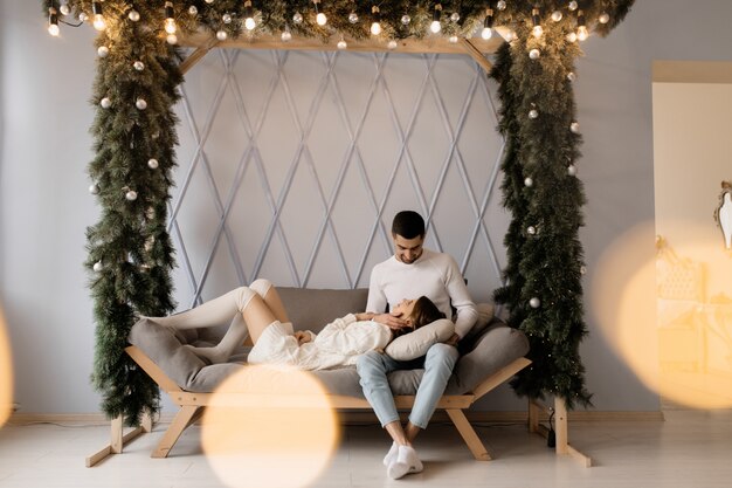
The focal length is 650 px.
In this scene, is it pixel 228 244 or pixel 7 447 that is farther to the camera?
pixel 228 244

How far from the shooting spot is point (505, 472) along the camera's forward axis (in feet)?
8.43

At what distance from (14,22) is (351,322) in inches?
96.6

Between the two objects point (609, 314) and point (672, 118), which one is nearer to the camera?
point (609, 314)

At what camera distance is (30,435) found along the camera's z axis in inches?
123

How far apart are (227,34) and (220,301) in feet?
4.02

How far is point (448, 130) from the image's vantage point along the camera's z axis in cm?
364

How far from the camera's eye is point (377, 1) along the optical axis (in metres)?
2.96

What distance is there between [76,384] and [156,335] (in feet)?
3.55

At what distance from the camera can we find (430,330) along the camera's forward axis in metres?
2.71

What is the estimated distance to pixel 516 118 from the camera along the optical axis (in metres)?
3.10

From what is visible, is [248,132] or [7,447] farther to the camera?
[248,132]

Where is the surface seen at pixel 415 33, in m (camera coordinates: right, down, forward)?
(0.23, -0.99, 3.03)

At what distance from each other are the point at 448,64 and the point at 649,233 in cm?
147

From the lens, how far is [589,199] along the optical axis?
3621 mm

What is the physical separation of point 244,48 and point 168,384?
1871 millimetres

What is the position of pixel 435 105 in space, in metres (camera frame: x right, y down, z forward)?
(0.39, -0.78, 3.64)

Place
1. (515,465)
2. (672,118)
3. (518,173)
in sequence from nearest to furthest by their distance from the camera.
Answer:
(515,465) → (518,173) → (672,118)

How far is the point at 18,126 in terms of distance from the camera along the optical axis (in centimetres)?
346

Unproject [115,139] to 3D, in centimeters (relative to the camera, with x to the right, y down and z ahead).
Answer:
(-109, -45, 280)

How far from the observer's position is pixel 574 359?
9.45 feet

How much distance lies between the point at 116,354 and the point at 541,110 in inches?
83.6

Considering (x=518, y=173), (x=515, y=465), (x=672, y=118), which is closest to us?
(x=515, y=465)
